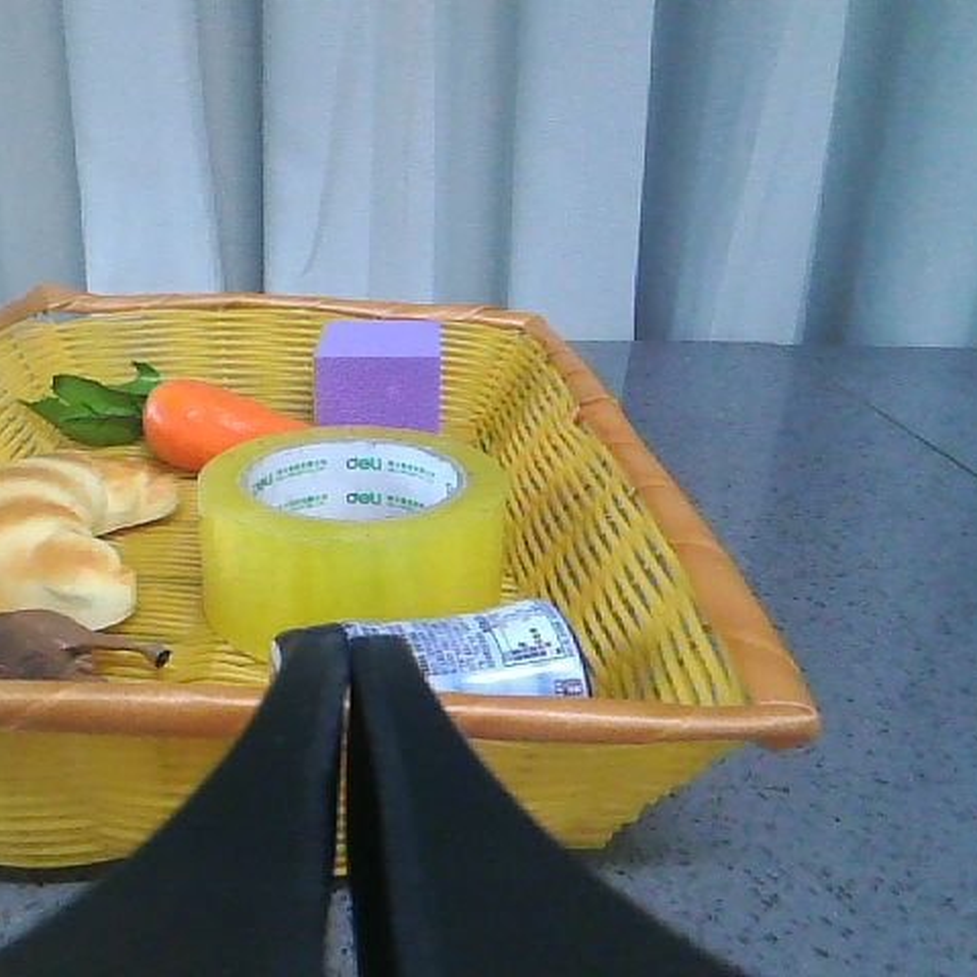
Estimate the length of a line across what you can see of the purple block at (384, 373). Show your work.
True size: about 5.8 cm
Opposite edges: (318, 371), (442, 376)
Size in the image = sqrt((442 - 318)^2 + (376 - 371)^2) = 124 px
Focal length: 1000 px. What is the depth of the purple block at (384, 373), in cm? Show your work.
Depth = focal length * true size / size in the image = 1000 * 5.8 / 124 = 46.8 cm
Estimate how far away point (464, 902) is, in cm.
6.4
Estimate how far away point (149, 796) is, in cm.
22.4
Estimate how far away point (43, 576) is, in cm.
34.2
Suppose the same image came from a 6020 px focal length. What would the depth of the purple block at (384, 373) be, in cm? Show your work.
Depth = focal length * true size / size in the image = 6020 * 5.8 / 124 = 281.6 cm
